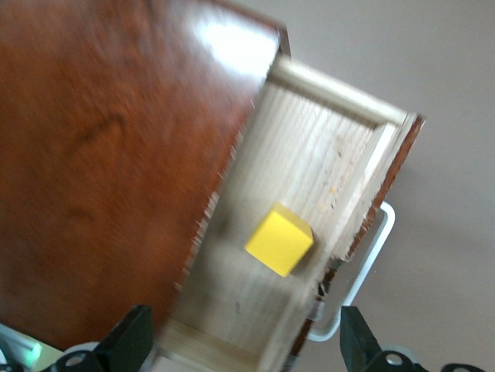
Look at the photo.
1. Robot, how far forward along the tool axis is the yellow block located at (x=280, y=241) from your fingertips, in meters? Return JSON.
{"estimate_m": 0.145}
